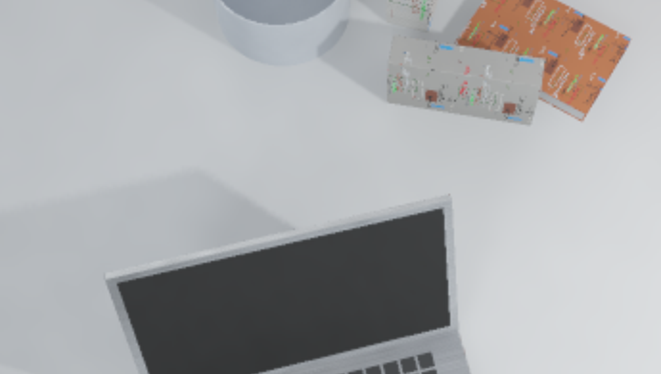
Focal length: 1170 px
What is the distance between the camera and the spot at pixel x=420, y=344, in cm? Answer in JSON.
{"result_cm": 127}
Depth of the box @ x=464, y=79 from the viewer, in cm? Answer in JSON.
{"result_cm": 131}
Guess how far the spot at pixel x=167, y=363 is from the lens. (in cm) Answer in JSON.
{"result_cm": 121}
How far off is the spot at pixel x=336, y=271 from whoever took this picture, in cm? Answer in JSON.
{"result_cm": 117}
Depth to the spot at pixel x=198, y=311, please. (in cm) Answer in JSON.
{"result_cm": 117}
